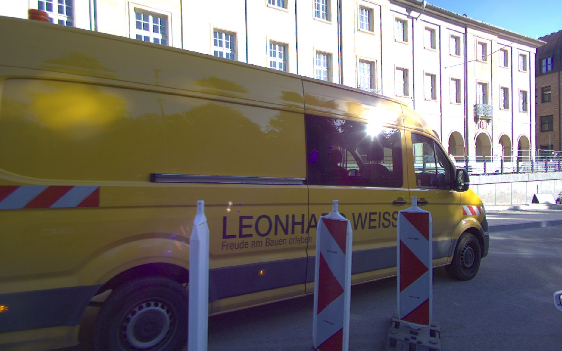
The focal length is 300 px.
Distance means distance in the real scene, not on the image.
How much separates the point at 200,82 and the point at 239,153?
660 mm

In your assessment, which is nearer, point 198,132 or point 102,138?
point 102,138

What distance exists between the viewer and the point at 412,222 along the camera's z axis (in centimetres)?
275

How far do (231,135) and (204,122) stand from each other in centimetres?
25

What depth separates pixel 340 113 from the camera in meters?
3.29

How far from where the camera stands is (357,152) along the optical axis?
325cm

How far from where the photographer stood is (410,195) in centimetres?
324

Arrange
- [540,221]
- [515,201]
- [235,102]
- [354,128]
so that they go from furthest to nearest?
[515,201] → [540,221] → [354,128] → [235,102]

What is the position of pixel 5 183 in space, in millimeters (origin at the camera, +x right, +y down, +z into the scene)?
(-1694, 50, 1826)

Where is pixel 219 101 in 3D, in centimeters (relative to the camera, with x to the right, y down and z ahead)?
(-53, -62, 258)

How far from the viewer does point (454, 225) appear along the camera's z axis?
14.3 ft

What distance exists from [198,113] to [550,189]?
3061cm

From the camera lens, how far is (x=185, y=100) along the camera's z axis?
8.01 ft

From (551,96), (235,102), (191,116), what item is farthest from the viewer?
(551,96)

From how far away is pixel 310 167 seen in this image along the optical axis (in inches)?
116

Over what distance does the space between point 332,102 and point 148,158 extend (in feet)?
6.44

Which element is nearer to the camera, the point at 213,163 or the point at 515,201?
the point at 213,163

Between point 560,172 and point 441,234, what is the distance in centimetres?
2852

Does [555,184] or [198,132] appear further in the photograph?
[555,184]

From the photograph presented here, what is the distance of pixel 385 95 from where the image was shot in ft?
12.1

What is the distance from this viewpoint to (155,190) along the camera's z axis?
2.26 metres

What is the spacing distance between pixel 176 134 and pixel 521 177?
87.2 feet

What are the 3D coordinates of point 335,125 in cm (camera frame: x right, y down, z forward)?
(59, -52, 320)
